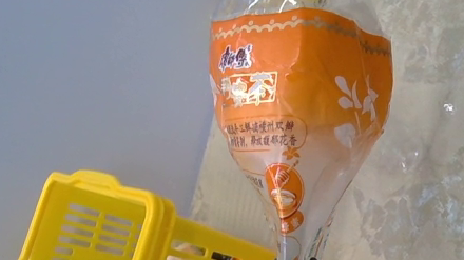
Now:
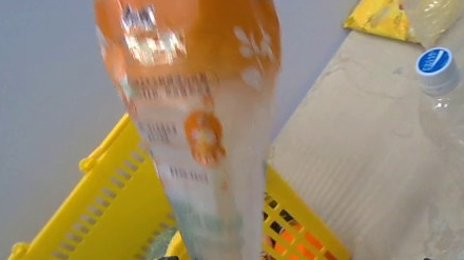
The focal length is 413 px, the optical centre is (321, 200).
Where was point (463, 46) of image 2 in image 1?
hidden
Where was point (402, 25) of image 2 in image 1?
hidden
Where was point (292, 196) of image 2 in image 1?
[217, 236]
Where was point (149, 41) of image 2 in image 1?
moved
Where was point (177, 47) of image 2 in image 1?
moved
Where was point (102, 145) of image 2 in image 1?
[23, 254]
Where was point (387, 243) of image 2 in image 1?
[329, 240]
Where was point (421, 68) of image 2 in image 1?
hidden
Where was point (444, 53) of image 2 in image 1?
hidden
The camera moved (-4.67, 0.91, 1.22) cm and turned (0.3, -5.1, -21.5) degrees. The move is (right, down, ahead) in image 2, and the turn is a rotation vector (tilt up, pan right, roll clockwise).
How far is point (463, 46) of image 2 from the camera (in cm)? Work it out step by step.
Same point in image 1: hidden, so can't triangulate
Estimated depth ≈ 49.1 cm
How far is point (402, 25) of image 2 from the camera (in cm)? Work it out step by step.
Same point in image 1: hidden, so can't triangulate
Estimated depth ≈ 67.6 cm
